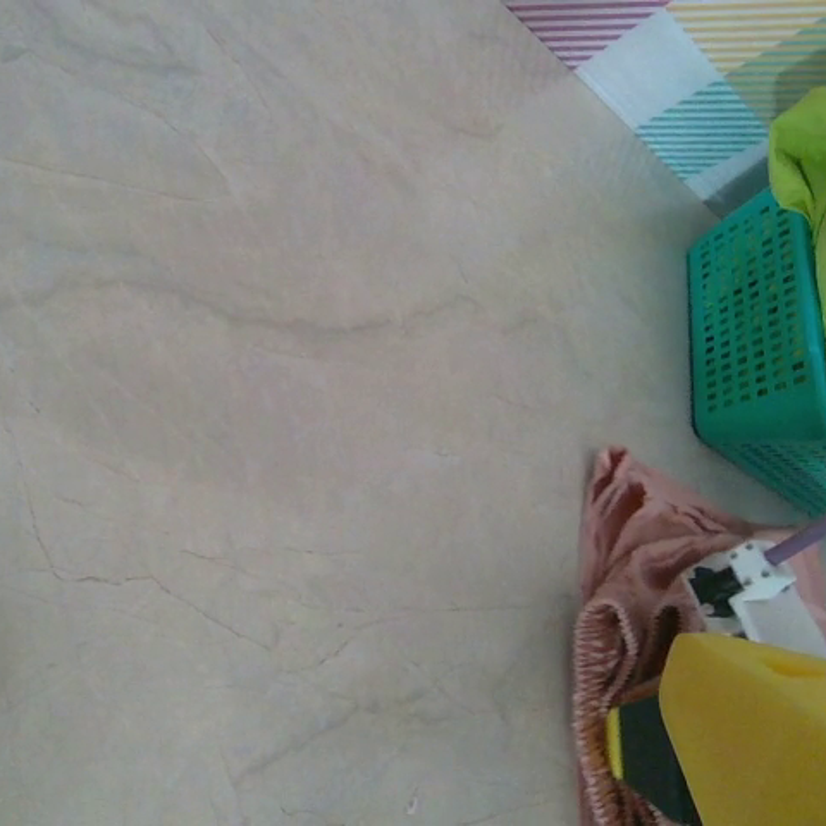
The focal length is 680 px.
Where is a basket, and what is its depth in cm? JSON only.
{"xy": [763, 400], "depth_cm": 48.4}
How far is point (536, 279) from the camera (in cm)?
45.2
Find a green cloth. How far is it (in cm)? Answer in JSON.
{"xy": [823, 141], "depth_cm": 46.5}
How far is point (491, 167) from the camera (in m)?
0.448
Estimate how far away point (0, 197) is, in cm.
25.1
